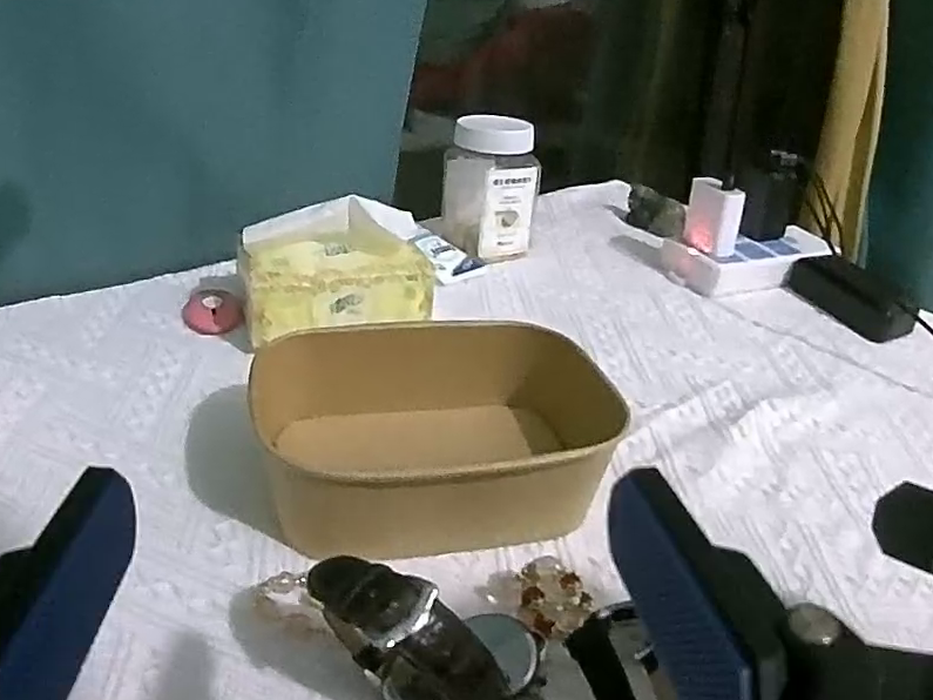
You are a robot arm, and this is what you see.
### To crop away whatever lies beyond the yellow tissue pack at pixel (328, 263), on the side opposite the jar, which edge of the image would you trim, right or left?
left

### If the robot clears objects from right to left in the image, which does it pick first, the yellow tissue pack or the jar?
the jar

